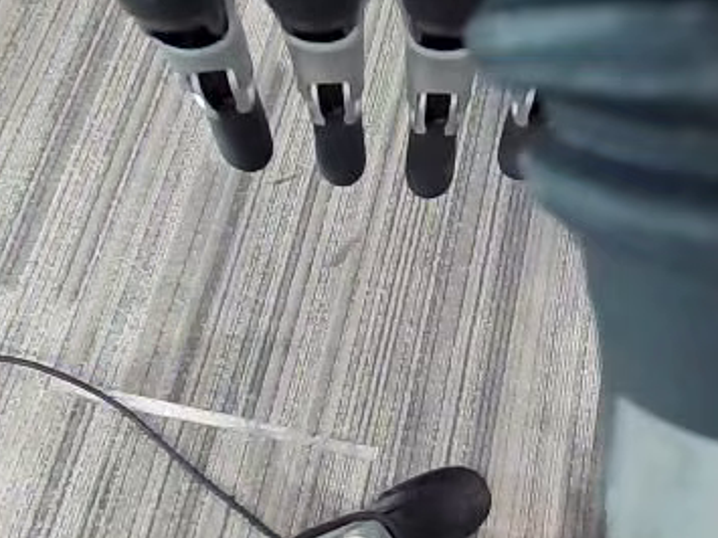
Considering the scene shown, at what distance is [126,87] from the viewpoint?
0.687 meters

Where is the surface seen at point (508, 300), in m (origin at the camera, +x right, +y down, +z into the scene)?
(0.155, 0.032, 0.623)

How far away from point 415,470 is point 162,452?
0.771 feet

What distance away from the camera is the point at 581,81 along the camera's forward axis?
5.0 cm

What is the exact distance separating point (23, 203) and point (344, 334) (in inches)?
13.63

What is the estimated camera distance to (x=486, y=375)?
1.971 feet

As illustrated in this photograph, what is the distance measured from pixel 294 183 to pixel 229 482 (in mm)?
304

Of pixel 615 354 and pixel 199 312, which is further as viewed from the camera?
pixel 199 312

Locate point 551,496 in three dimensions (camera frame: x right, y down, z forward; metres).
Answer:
(0.184, 0.218, 0.568)

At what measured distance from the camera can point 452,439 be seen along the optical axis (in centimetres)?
58.3

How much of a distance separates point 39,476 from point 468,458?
15.33 inches

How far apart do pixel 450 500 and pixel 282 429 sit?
17.0 centimetres

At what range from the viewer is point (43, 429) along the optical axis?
583 millimetres

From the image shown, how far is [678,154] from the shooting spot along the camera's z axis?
0.159 feet

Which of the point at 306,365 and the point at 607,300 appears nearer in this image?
the point at 607,300

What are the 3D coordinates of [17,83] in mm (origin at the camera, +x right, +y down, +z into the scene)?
(-356, -193, 684)

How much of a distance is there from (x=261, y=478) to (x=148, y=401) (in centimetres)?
12.9

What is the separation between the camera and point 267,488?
57.1 centimetres

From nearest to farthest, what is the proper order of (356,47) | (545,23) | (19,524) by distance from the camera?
(545,23) → (356,47) → (19,524)

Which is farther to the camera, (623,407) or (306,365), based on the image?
(306,365)

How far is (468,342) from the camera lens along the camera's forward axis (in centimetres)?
61.0

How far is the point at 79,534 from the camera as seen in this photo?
0.558 metres

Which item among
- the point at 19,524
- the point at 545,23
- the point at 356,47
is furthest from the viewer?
the point at 19,524
